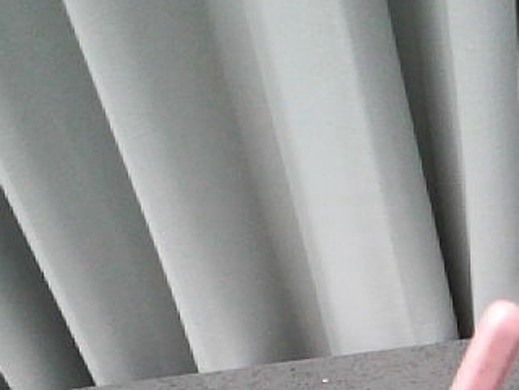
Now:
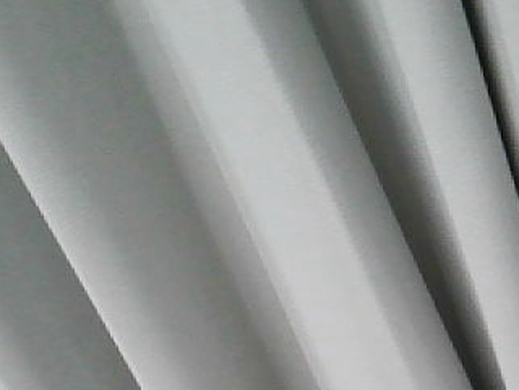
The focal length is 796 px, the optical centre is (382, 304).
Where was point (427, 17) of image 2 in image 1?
out of view
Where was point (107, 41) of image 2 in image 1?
out of view
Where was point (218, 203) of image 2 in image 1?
[230, 22]
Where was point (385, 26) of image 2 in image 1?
out of view
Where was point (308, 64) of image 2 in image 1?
out of view
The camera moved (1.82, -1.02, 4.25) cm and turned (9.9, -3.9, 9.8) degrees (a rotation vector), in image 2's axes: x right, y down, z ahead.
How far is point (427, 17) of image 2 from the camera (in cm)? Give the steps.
In image 1: out of view, so can't triangulate
Estimated depth ≈ 38.0 cm
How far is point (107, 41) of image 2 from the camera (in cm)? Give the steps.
In image 1: out of view, so can't triangulate
Estimated depth ≈ 42.1 cm
